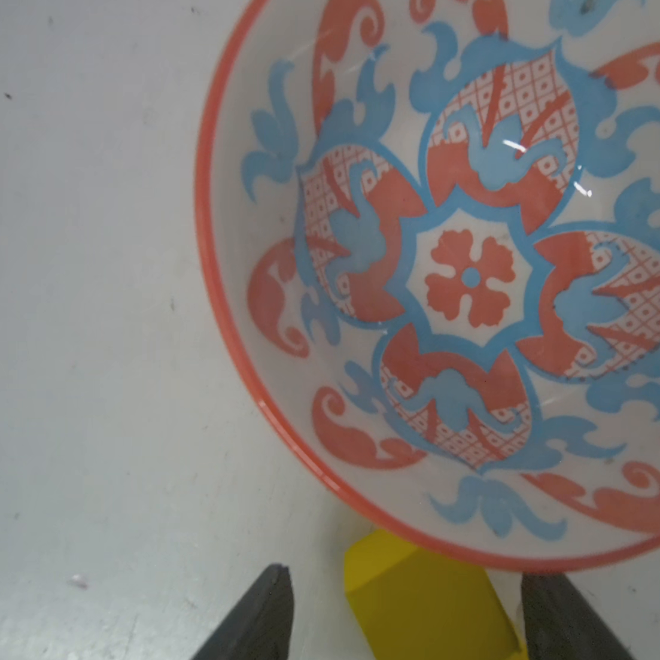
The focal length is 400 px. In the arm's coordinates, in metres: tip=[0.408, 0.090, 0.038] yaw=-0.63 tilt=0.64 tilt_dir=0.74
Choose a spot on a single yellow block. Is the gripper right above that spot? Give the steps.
Single yellow block: at (431, 612)
Spot straight below the gripper: (399, 582)
Offset right in the picture ≈ 0.008 m
Offset up in the picture ≈ -0.006 m
Picture right, in the arm's axes = (cos(yaw), sin(yaw)) = (cos(-0.63), sin(-0.63)) = (0.808, -0.589)
Picture up, in the arm's axes = (-sin(yaw), cos(yaw)) = (0.589, 0.808)
Move = offset right * picture right + offset up * picture up = 0.008 * (0.808, -0.589) + (-0.006) * (0.589, 0.808) = (0.003, -0.010) m
Goal = tip + move = (0.408, 0.090) + (0.003, -0.010) = (0.411, 0.080) m
Distance to move = sqrt(0.003^2 + (-0.010)^2) = 0.010 m
Lined up (within 0.02 m)? 0.010 < 0.02, so yes
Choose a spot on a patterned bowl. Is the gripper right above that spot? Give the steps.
Patterned bowl: at (511, 163)
Spot straight below the gripper: (399, 582)
Offset right in the picture ≈ 0.034 m
Offset up in the picture ≈ 0.106 m
Picture right, in the arm's axes = (cos(yaw), sin(yaw)) = (cos(-0.63), sin(-0.63)) = (0.808, -0.589)
Picture up, in the arm's axes = (-sin(yaw), cos(yaw)) = (0.589, 0.808)
Move = offset right * picture right + offset up * picture up = 0.034 * (0.808, -0.589) + 0.106 * (0.589, 0.808) = (0.090, 0.066) m
Goal = tip + move = (0.408, 0.090) + (0.090, 0.066) = (0.498, 0.156) m
Distance to move = sqrt(0.090^2 + 0.066^2) = 0.112 m
Lined up (within 0.02 m)? 0.112 >= 0.02, so no
